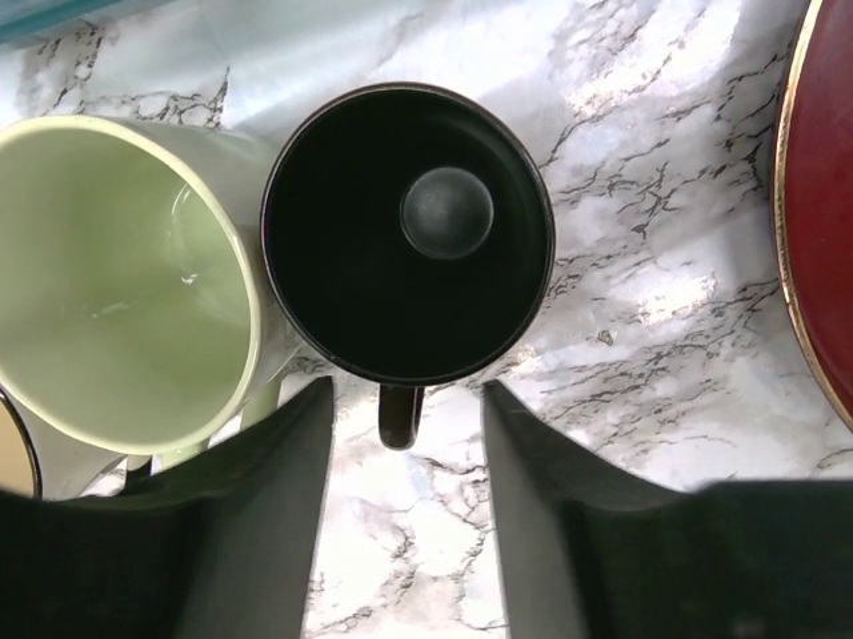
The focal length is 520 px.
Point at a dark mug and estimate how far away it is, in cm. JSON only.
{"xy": [407, 218], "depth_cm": 19.2}
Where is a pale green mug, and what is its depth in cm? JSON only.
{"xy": [143, 326], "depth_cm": 17.9}
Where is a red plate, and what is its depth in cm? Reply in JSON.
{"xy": [813, 183], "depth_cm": 17.0}
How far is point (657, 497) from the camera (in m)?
0.069
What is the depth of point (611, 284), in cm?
19.6
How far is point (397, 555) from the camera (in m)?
0.251
